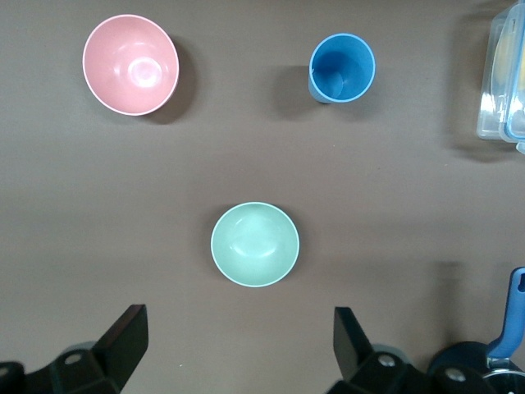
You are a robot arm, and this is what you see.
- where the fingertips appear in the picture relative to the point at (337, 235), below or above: Below.
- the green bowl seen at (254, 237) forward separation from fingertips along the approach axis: 37.0cm.
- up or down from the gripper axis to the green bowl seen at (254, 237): Down.
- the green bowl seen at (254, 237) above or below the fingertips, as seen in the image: Above.
